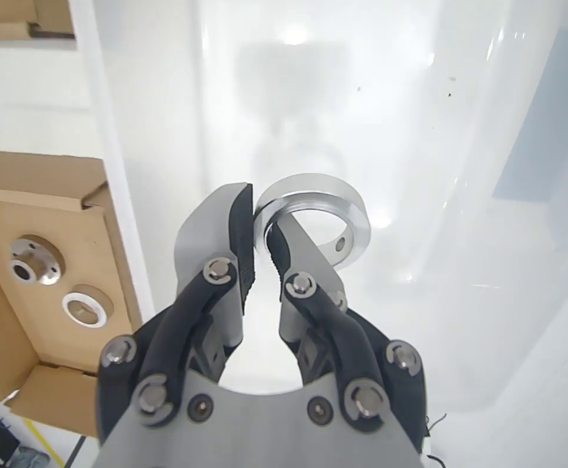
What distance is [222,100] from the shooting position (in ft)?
0.583

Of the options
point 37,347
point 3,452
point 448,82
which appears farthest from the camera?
point 3,452

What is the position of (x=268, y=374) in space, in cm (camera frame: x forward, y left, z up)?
(32.3, 1.7, -15.7)

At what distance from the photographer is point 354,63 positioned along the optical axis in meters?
0.164

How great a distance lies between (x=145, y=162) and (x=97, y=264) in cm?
12.6

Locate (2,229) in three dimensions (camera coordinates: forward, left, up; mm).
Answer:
(242, 276, 3)

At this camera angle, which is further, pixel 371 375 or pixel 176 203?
pixel 176 203

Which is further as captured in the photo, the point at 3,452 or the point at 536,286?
the point at 3,452

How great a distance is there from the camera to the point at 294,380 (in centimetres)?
32.5

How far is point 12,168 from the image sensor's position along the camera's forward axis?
0.173 metres

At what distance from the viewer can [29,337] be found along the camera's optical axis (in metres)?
0.334

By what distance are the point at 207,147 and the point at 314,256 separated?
5.11 inches

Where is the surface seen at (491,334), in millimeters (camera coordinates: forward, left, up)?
(280, -196, -95)

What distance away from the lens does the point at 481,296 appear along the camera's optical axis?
25.2cm

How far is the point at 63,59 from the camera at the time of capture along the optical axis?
0.540ft

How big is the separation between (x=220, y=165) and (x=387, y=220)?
0.130 m

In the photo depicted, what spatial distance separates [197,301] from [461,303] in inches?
10.02

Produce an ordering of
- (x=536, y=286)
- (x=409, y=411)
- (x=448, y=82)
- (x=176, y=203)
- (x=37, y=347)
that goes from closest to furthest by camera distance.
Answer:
(x=409, y=411) < (x=448, y=82) < (x=176, y=203) < (x=536, y=286) < (x=37, y=347)

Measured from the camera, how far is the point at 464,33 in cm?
15.2

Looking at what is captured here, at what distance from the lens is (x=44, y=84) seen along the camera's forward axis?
0.173 metres

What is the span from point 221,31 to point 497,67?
0.542ft

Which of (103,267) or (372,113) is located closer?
(372,113)

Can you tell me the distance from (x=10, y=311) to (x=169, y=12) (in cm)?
38.0
